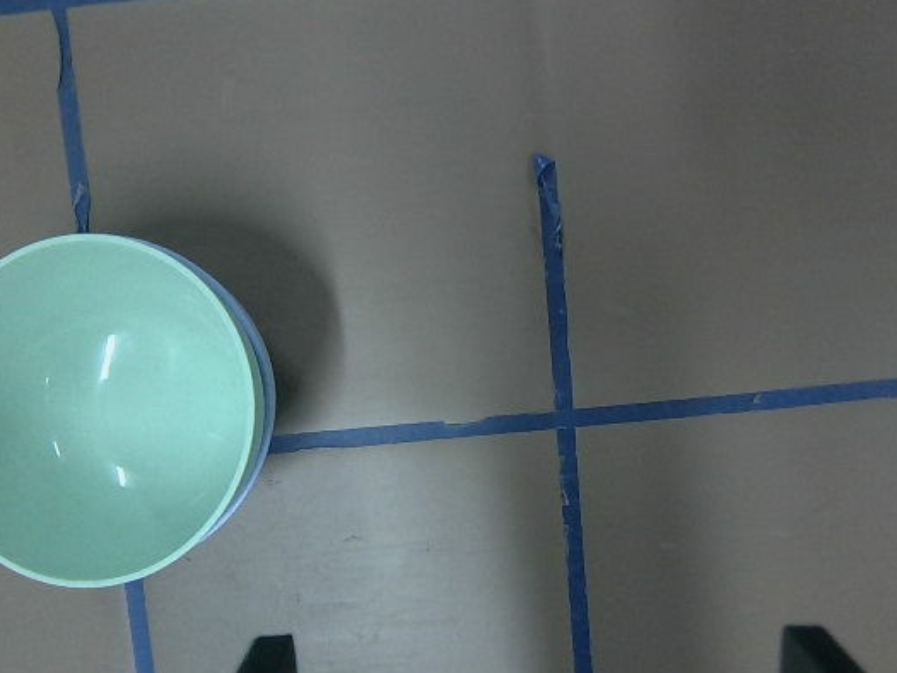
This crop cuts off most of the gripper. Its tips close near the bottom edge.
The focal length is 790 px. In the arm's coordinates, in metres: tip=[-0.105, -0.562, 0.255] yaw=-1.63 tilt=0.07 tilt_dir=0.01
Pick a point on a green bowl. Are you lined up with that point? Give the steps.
Green bowl: pixel (93, 400)
Spot straight below the gripper: (501, 449)
Error right in the image ≈ -0.210 m
Error up in the image ≈ 0.033 m
Image right, in the arm's axes = (cos(yaw), sin(yaw)) = (cos(-1.63), sin(-1.63)) = (-0.059, -0.998)
Image up, in the arm's axes = (-sin(yaw), cos(yaw)) = (0.998, -0.059)
Move = error right × image right + error up × image up = -0.210 × (-0.059, -0.998) + 0.033 × (0.998, -0.059) = (0.045, 0.208) m
Target = tip + move = (-0.105, -0.562) + (0.045, 0.208) = (-0.060, -0.354) m
Length of the move = √(0.045² + 0.208²) = 0.213 m
Lined up (within 0.02 m)? 0.213 ≥ 0.02, so no
